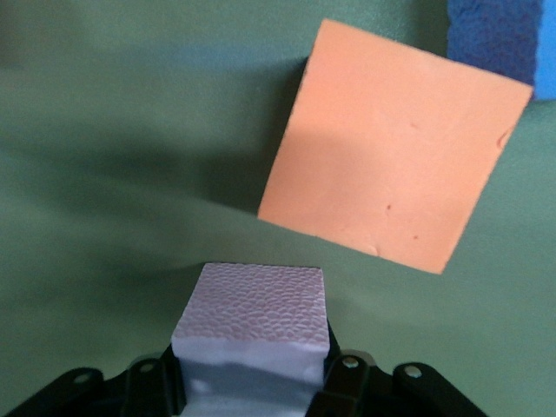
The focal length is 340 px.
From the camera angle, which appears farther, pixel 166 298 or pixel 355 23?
pixel 166 298

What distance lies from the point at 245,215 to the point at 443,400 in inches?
4.20

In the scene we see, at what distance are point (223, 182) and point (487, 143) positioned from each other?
10.8cm

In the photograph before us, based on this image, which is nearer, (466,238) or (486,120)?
(486,120)

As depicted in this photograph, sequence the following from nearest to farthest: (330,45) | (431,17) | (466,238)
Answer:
(330,45)
(431,17)
(466,238)

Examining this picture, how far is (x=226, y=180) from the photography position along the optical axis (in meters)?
0.16

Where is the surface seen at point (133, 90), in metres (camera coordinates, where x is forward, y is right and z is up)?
(0.150, -0.066, 0.053)

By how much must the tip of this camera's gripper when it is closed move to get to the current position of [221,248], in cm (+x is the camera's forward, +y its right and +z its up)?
(0.5, -1.9, 4.0)

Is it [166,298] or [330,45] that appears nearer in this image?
[330,45]

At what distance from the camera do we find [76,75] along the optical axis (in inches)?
5.86

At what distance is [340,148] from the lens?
0.09 meters

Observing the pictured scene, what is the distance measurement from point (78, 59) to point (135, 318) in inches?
5.12

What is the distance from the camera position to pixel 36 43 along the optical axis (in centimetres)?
14.6

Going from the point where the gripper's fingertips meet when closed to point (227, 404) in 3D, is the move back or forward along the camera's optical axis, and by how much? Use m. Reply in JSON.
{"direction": "back", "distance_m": 0.038}

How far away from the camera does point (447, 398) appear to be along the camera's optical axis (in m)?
0.09

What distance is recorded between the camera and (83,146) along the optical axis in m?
0.16

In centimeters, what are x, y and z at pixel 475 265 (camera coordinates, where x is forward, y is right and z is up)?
(16.6, 9.7, -2.8)

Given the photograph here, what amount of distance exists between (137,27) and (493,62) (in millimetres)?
138

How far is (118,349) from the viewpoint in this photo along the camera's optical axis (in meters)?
0.19

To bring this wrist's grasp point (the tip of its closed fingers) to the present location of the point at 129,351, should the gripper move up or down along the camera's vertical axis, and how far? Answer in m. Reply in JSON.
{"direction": "down", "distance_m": 0.019}

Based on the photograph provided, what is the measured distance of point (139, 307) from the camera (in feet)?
0.59

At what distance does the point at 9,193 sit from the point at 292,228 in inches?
5.98

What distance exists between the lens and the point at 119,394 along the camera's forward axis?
104mm

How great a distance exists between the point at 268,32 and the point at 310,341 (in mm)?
125

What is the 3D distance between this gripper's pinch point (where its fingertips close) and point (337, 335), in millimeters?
45

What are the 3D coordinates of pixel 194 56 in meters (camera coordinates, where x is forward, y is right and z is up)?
(0.145, -0.037, 0.067)

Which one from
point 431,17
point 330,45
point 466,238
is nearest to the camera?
point 330,45
